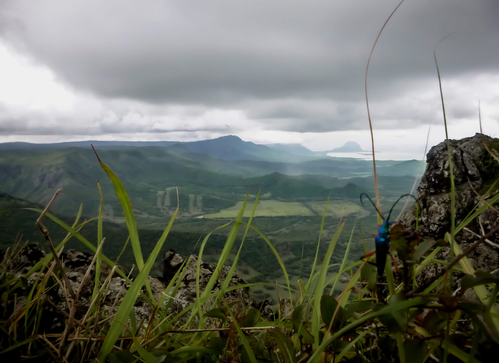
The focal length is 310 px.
lens-to-green grass blade at (100, 251) distance	33.4cm.
the green grass blade at (100, 251) distance from the small green leaf at (394, 316)	29.0cm.
the small green leaf at (394, 316) camera depth	17.6cm.
estimated depth of point (412, 248)	18.2cm.
